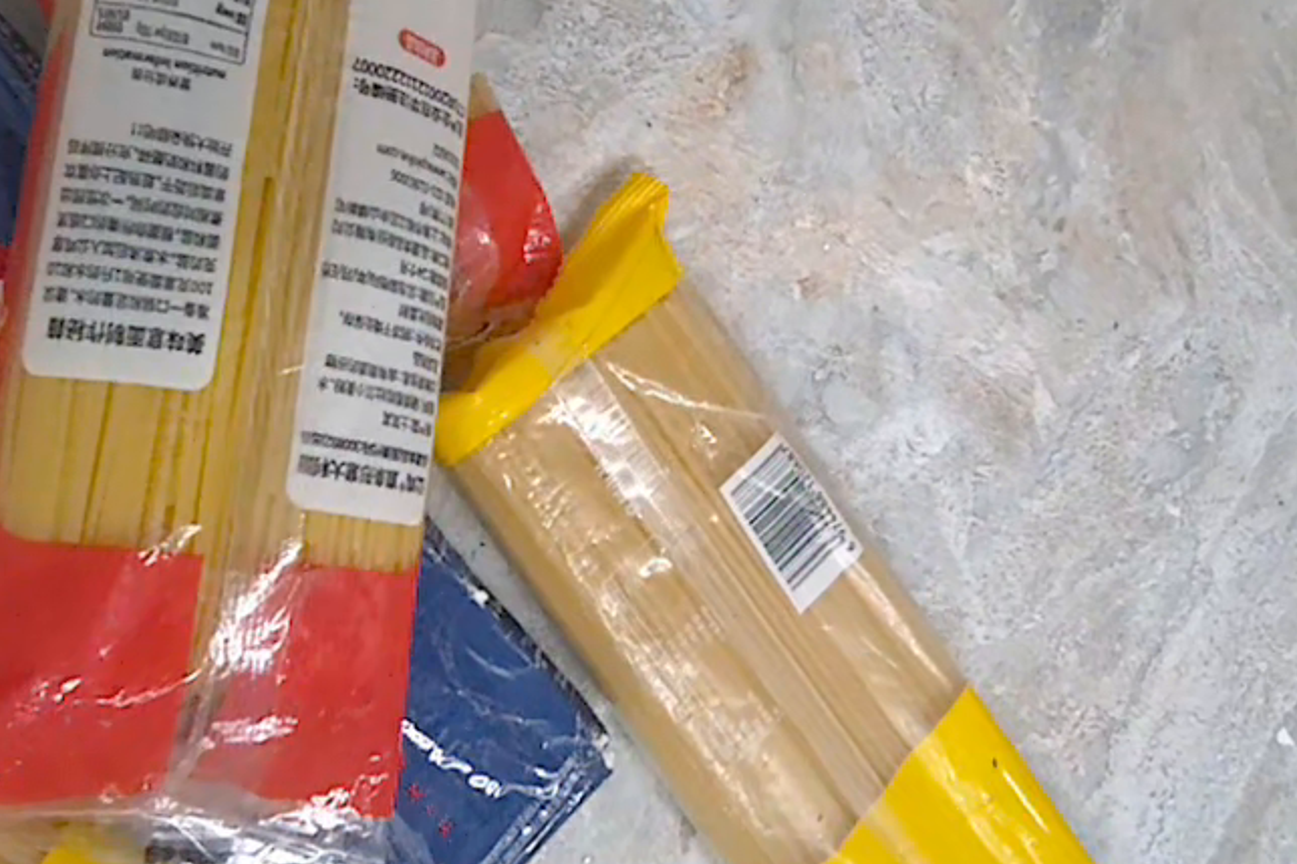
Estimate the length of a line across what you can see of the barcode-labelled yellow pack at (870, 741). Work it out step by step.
Actual span ≈ 7.7 cm
Edges: (713, 847), (963, 680)
Span in pixels = √((963 - 713)² + (847 - 680)²) = 301 px
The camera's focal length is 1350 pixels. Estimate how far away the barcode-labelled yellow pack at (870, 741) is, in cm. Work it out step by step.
Distance from the camera = focal length · actual span / span in pixels = 1350 · 7.7 / 301 = 34.5 cm
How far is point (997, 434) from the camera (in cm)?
41.0
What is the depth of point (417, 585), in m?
0.289
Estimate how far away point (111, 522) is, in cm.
25.1
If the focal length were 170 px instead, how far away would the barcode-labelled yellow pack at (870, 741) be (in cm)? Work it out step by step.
Distance from the camera = focal length · actual span / span in pixels = 170 · 7.7 / 301 = 4.3 cm
